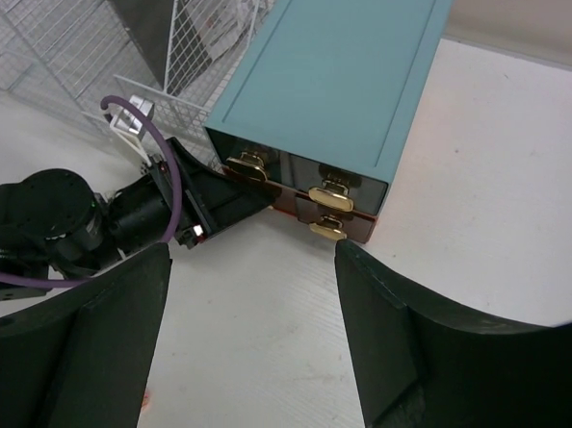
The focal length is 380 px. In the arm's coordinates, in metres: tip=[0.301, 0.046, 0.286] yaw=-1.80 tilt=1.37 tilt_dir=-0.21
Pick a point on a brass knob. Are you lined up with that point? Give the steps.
Brass knob: at (328, 226)
Spot straight below the gripper: (290, 343)
Error right in the picture ≈ 0.046 m
Error up in the picture ≈ 0.102 m
Picture right, in the arm's axes = (cos(yaw), sin(yaw)) = (cos(-1.80), sin(-1.80)) = (-0.227, -0.974)
Picture up, in the arm's axes = (-sin(yaw), cos(yaw)) = (0.974, -0.227)
Move = error right × picture right + error up × picture up = 0.046 × (-0.227, -0.974) + 0.102 × (0.974, -0.227) = (0.089, -0.068) m
Target = tip + move = (0.301, 0.046) + (0.089, -0.068) = (0.390, -0.022) m
Length of the move = √(0.089² + (-0.068)²) = 0.112 m
Lined up (within 0.02 m)? 0.112 ≥ 0.02, so no
